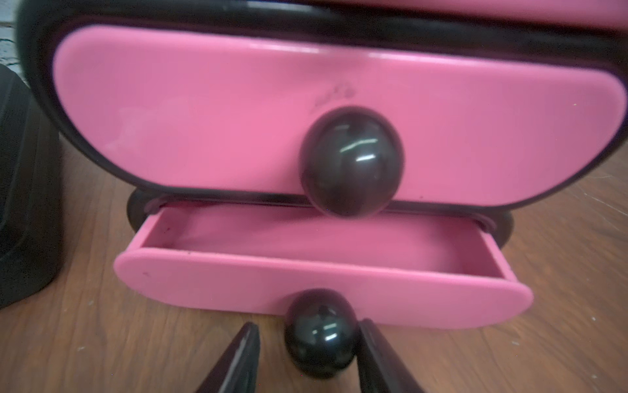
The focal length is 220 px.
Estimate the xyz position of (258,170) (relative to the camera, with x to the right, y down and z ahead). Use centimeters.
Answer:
(-1.9, -1.0, 8.1)

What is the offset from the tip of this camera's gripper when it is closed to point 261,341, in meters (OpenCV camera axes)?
(-0.025, 0.017, 0.017)

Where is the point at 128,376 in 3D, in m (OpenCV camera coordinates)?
(-0.083, 0.076, 0.101)

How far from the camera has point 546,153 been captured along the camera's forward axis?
76mm

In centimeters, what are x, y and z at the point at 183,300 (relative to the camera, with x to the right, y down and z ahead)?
(-6.2, 4.6, 10.7)

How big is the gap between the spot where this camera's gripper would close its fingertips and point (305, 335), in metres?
0.017

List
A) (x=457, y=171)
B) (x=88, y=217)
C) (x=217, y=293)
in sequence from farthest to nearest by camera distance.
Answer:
(x=88, y=217) → (x=217, y=293) → (x=457, y=171)

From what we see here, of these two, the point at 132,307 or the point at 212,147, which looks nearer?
the point at 212,147

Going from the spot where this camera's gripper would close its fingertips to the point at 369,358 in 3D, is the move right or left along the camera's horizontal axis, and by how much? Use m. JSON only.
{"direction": "right", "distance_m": 0.020}

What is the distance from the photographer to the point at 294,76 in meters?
0.063

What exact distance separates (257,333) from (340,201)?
0.198 feet

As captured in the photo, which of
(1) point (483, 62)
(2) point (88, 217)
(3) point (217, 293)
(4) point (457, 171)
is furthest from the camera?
(2) point (88, 217)

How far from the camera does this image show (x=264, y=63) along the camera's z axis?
0.061 meters

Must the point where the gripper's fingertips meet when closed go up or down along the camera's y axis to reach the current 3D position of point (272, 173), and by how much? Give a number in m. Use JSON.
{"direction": "up", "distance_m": 0.060}

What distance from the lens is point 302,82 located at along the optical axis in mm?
64

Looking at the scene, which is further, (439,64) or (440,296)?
(440,296)

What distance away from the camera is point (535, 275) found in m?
0.150

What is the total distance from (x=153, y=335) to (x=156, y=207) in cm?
6.2

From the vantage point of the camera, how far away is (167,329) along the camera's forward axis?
0.373 ft

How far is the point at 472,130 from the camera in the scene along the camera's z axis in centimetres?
7.2

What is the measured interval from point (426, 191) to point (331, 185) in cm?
4.7

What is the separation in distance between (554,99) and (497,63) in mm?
23

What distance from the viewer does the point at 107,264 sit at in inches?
5.28

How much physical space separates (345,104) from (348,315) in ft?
0.232

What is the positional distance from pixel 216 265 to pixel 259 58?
72mm

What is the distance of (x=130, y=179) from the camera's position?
0.287ft

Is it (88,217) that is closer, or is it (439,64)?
(439,64)
